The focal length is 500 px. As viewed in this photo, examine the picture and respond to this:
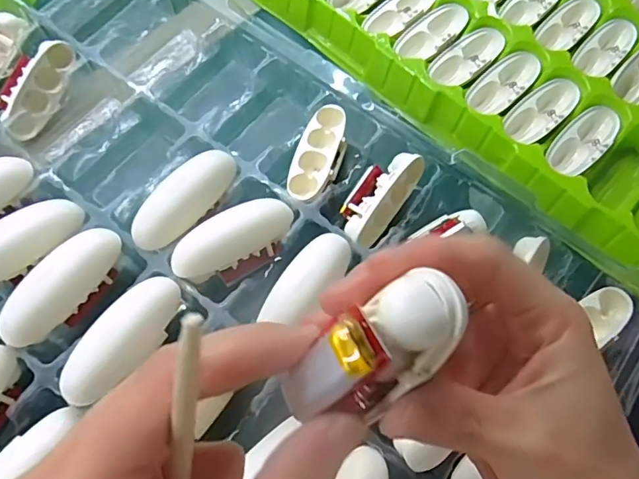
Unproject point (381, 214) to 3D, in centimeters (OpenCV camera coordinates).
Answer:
(3.7, -1.5, 28.4)

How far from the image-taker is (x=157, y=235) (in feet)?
0.883

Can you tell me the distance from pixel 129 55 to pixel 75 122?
0.058 metres

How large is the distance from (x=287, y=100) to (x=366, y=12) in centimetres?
8.8

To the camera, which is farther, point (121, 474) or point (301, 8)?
point (301, 8)

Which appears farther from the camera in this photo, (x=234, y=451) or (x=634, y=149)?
(x=634, y=149)

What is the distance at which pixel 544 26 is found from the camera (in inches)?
13.11

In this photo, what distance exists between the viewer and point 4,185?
292 mm

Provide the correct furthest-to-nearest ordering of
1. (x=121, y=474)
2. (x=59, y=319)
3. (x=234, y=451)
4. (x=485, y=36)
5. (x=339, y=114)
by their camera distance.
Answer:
(x=485, y=36) > (x=339, y=114) > (x=59, y=319) > (x=234, y=451) > (x=121, y=474)

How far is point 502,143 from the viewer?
0.290 m

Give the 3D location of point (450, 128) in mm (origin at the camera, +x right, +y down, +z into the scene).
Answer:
(86, -72, 313)

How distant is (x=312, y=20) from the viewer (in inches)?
13.74

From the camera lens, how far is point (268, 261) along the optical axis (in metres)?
0.280

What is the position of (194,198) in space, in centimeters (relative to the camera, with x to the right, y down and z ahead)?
(-6.7, -2.3, 27.9)

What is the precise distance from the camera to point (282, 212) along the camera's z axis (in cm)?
27.9

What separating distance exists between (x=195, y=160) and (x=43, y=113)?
0.403 ft

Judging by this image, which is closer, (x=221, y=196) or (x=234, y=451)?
(x=234, y=451)

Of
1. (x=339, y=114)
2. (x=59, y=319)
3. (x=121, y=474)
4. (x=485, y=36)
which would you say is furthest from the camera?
(x=485, y=36)

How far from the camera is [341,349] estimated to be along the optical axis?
0.117 meters

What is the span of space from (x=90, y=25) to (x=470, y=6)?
0.866 feet

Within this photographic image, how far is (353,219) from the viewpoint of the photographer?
11.21 inches

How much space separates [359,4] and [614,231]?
23.1cm

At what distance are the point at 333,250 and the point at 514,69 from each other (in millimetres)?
189
